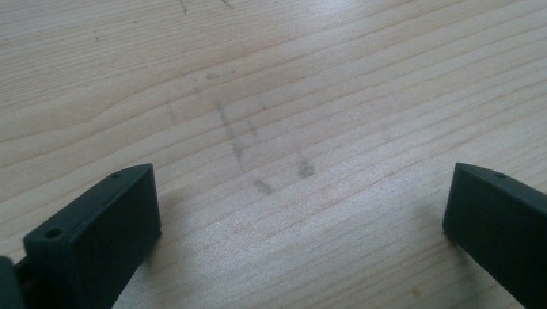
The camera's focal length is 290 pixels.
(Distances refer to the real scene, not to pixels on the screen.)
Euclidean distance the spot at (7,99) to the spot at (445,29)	203 millimetres.
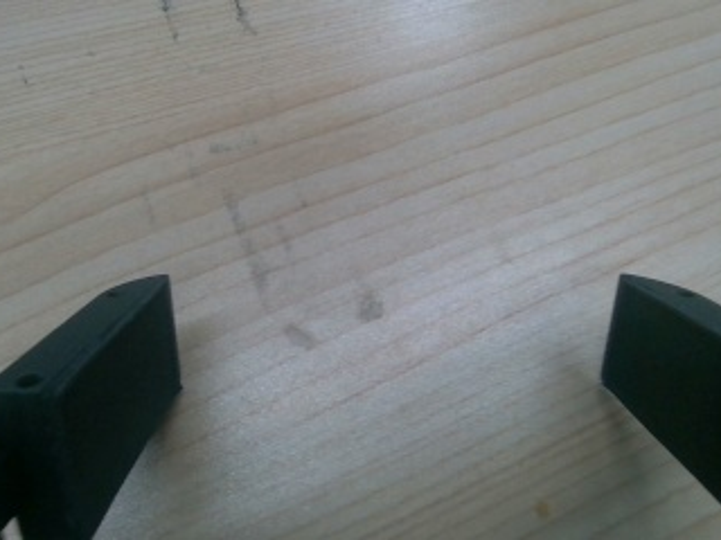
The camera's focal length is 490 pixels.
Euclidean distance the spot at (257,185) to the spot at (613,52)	118 millimetres.
